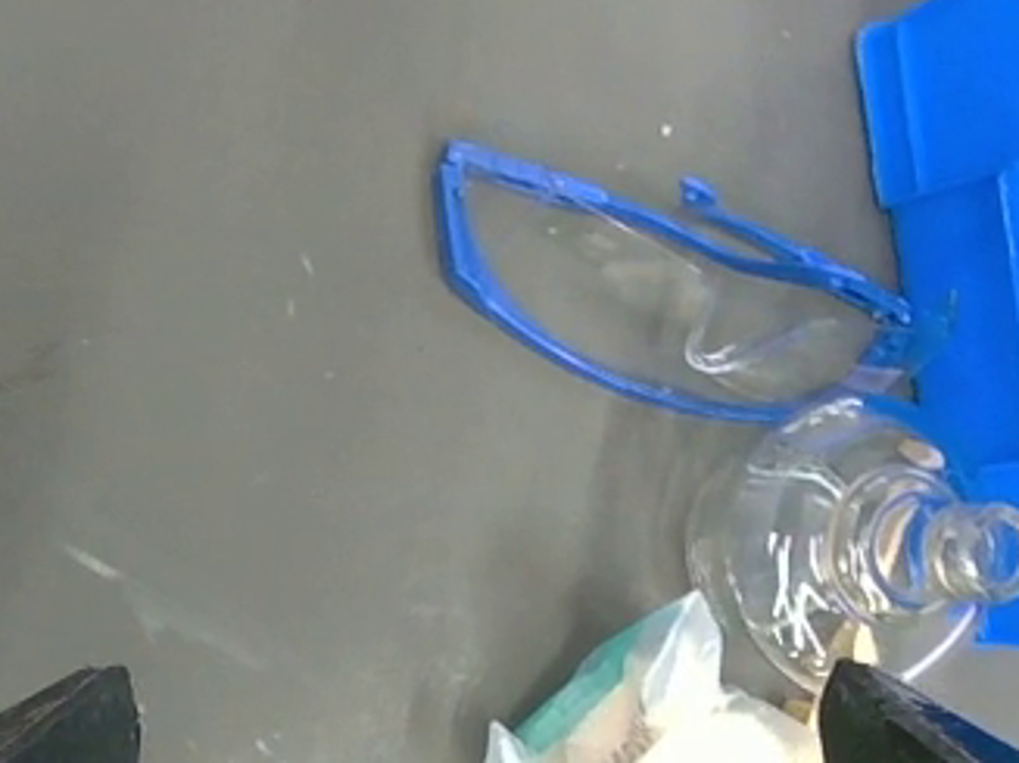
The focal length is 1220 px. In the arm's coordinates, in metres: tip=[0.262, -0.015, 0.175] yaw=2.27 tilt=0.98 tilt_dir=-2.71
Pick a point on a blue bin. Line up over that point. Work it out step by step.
Blue bin: pixel (992, 104)
Spot straight below the gripper: (238, 655)
Gap right in the picture ≈ 0.186 m
Gap up in the picture ≈ 0.144 m
Picture right, in the arm's axes = (cos(yaw), sin(yaw)) = (cos(2.27), sin(2.27)) = (-0.644, 0.765)
Picture up, in the arm's axes = (-sin(yaw), cos(yaw)) = (-0.765, -0.644)
Move = gap right * picture right + gap up * picture up = 0.186 * (-0.644, 0.765) + 0.144 * (-0.765, -0.644) = (-0.230, 0.050) m
Target = tip + move = (0.262, -0.015) + (-0.230, 0.050) = (0.032, 0.035) m
Length of the move = sqrt((-0.230)^2 + 0.050^2) = 0.235 m
Lined up already (within 0.02 m)? 0.235 >= 0.02, so no
